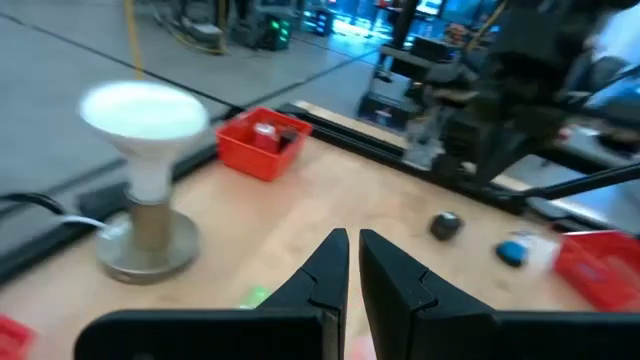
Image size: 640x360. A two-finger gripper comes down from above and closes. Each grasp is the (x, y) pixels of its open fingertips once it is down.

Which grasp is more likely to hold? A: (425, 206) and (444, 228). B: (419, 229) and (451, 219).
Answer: B

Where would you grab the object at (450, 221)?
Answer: [[429, 217], [454, 245]]

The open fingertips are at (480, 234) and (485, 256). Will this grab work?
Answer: No

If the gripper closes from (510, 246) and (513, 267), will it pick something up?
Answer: Yes

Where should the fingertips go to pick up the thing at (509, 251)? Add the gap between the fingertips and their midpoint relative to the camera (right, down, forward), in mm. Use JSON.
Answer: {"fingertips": [[489, 249], [530, 260]], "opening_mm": 68, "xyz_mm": [285, 109, 490]}

